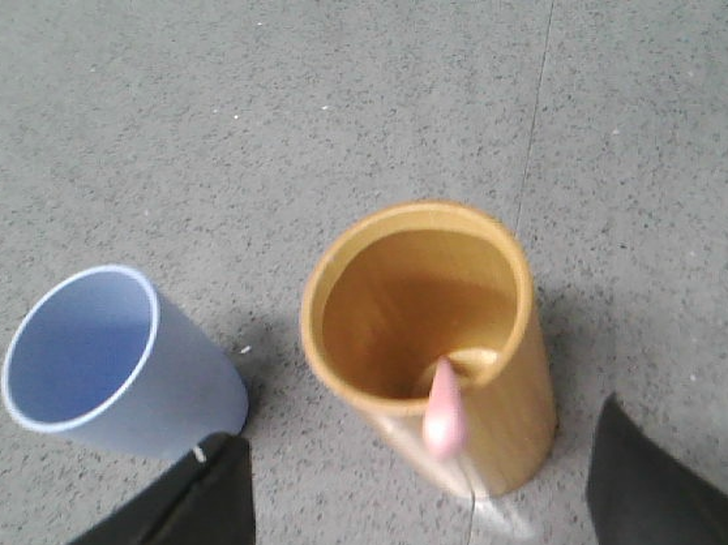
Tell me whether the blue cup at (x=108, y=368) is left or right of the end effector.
left
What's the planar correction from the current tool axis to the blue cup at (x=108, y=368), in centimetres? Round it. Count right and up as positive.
[-16, -8]
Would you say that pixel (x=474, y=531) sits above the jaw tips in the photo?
no
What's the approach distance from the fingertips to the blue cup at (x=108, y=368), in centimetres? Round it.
20
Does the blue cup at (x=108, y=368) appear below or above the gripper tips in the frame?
above
